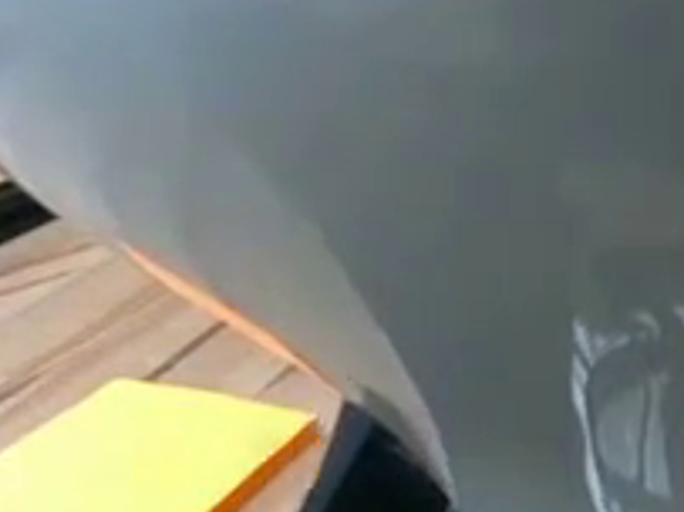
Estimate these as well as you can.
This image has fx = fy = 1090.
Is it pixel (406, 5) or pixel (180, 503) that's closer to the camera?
pixel (406, 5)

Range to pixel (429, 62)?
about 2.0 in

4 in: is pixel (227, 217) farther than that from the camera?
no

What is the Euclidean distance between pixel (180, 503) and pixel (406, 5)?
about 10.3 in

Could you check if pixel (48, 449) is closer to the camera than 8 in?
no

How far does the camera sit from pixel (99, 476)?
about 12.3 in

